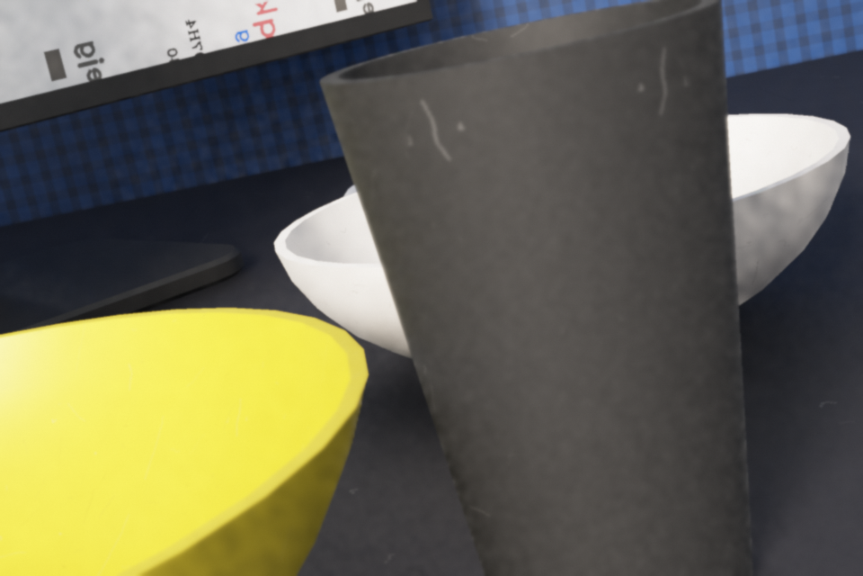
The cup located at [568, 281] lies at roughly 20.8 cm from the camera.
The spot at pixel [648, 298] sits 21.1 cm from the camera.
The distance between the lens and the spot at pixel [499, 312] is 21.2 cm.
Seen from the camera, the spot at pixel [721, 567] lies at a depth of 23.1 cm.
The distance from the camera to the spot at pixel [233, 48] is 67.3 cm.
In camera coordinates, the spot at pixel [338, 492] has a depth of 32.5 cm.
As far as I can tell, the spot at pixel [613, 568] is 22.4 cm from the camera.
The spot at pixel [578, 421] has a depth from the camera of 21.6 cm.
